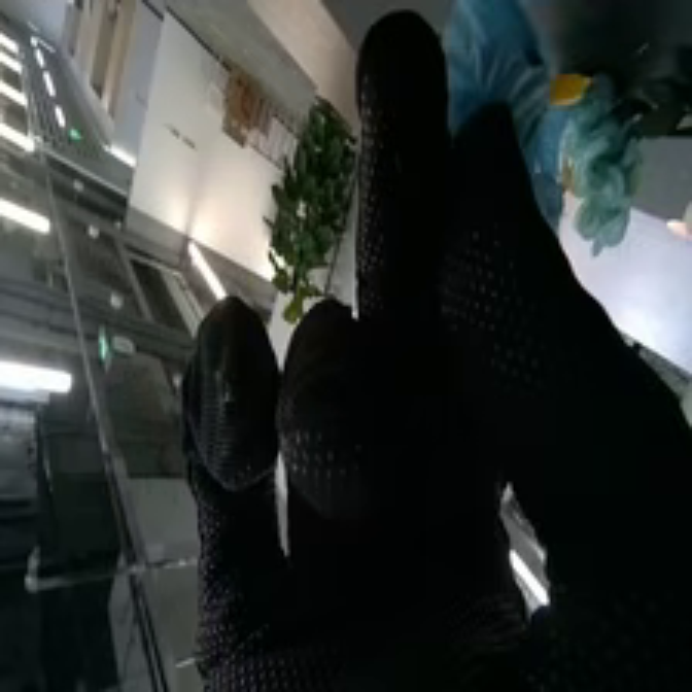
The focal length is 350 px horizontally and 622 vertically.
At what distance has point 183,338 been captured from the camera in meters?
3.697

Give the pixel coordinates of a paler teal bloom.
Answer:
(603, 171)
